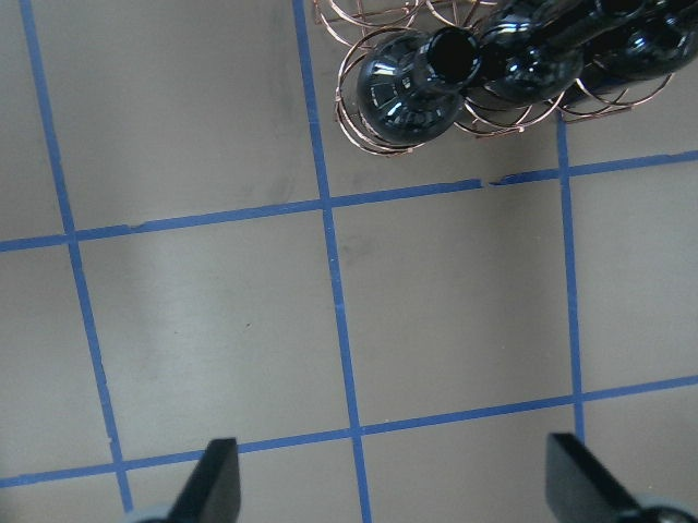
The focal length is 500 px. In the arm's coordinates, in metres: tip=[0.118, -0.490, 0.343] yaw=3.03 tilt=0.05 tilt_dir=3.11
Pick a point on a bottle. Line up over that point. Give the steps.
Bottle: at (416, 113)
Going straight down, the gripper lands at: (348, 289)
Gap right in the picture ~ 0.040 m
Gap up in the picture ~ 0.137 m
Picture right, in the arm's axes = (cos(yaw), sin(yaw)) = (cos(3.03), sin(3.03)) = (-0.994, 0.111)
Picture up, in the arm's axes = (-sin(yaw), cos(yaw)) = (-0.111, -0.994)
Move = gap right * picture right + gap up * picture up = 0.040 * (-0.994, 0.111) + 0.137 * (-0.111, -0.994) = (-0.055, -0.132) m
New position = tip + move = (0.118, -0.490) + (-0.055, -0.132) = (0.063, -0.622) m
Length of the move = sqrt((-0.055)**2 + (-0.132)**2) = 0.143 m
Already lined up (within 0.02 m)? 0.143 >= 0.02, so no
